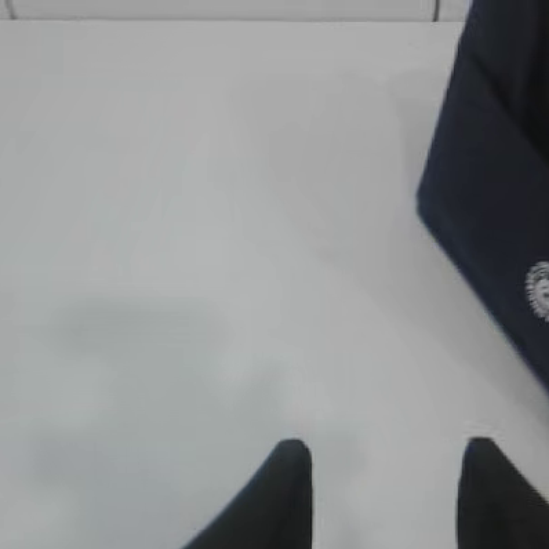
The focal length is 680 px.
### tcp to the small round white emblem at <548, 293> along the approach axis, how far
Approx. 0.227 meters.

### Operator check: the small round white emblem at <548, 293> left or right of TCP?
Right.

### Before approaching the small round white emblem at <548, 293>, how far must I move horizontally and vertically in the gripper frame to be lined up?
Right by 0.086 meters / down by 0.045 meters.

